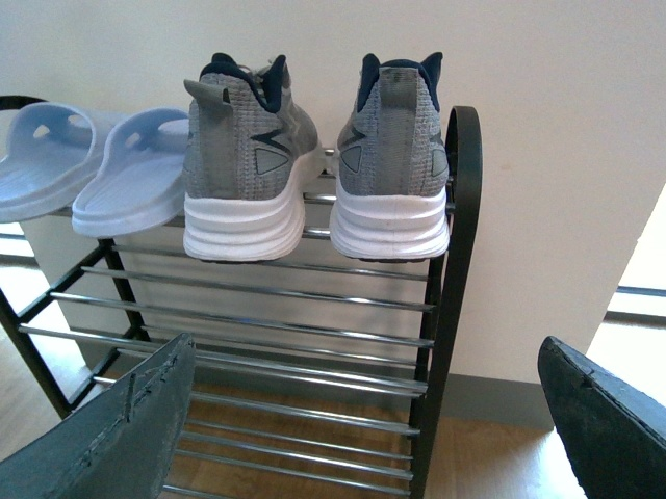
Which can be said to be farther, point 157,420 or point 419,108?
point 419,108

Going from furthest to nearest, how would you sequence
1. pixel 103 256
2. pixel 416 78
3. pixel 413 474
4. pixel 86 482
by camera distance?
pixel 103 256 → pixel 413 474 → pixel 416 78 → pixel 86 482

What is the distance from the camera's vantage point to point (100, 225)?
0.307 m

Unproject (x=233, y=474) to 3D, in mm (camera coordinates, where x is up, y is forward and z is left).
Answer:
(-388, 724, 175)

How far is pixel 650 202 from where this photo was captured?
1.647 feet

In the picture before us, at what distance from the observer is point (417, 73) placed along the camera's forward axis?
248 mm

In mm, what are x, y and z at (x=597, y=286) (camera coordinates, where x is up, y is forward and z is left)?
(-45, 575, -370)

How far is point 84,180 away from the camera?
0.363 meters

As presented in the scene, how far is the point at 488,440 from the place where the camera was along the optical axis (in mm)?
752

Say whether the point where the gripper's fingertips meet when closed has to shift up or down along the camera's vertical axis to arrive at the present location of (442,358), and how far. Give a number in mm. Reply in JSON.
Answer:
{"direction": "down", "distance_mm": 72}

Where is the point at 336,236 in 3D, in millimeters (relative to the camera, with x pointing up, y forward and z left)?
(13, 291, -2)

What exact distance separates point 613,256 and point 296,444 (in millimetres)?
580

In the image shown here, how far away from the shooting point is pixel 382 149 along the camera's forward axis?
262 mm

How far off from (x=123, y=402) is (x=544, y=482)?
817mm

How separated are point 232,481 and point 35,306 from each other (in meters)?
0.427

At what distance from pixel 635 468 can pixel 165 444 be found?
8.7cm

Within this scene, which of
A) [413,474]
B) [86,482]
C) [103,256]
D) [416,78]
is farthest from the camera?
[103,256]

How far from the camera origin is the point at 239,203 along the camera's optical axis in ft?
0.902

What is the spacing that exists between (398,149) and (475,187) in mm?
58

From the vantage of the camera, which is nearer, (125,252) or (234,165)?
(234,165)

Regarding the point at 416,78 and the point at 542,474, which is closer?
the point at 416,78

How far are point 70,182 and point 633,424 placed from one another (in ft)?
1.347

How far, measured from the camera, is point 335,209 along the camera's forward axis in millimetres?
289

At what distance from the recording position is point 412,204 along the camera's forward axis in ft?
0.878

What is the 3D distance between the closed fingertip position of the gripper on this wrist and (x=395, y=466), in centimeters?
72.2

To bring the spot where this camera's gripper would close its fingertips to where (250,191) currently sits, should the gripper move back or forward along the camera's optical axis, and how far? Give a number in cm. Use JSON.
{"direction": "forward", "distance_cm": 17.5}

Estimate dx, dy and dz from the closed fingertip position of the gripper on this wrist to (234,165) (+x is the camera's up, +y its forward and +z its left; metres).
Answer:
(0.080, 0.167, 0.071)
